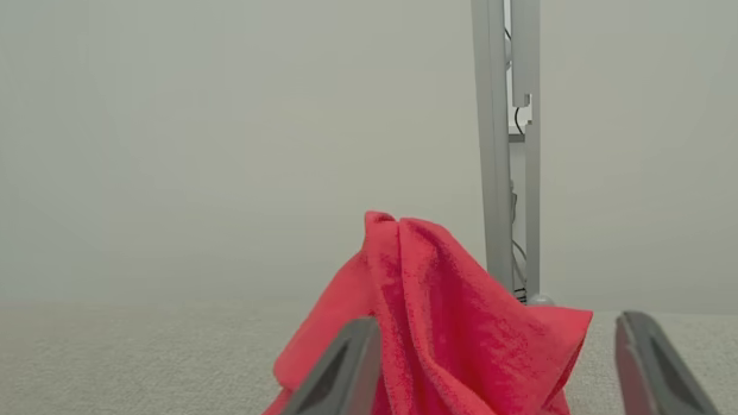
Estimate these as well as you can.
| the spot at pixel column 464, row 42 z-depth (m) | 0.680 |
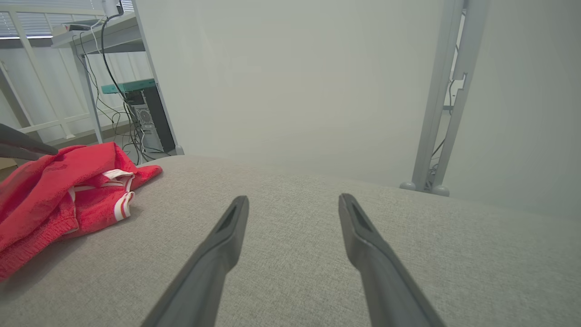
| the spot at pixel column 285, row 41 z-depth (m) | 0.572 |
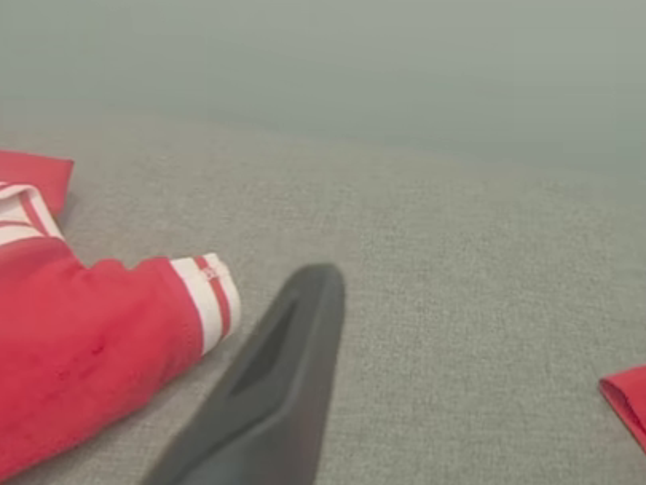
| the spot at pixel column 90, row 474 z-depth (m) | 0.246 |
